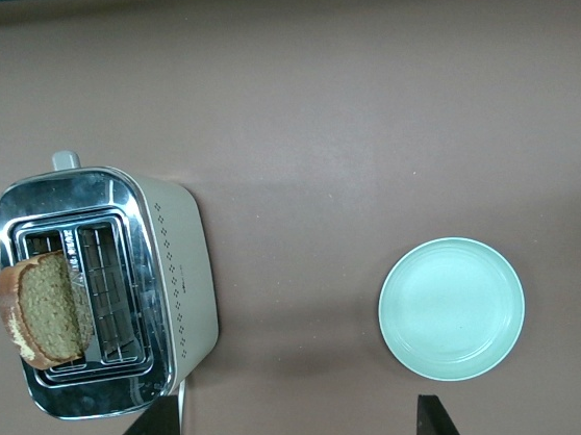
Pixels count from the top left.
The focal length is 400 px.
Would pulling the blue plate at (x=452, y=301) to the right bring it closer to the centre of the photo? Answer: no
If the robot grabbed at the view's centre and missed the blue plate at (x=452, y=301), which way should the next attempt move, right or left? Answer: right
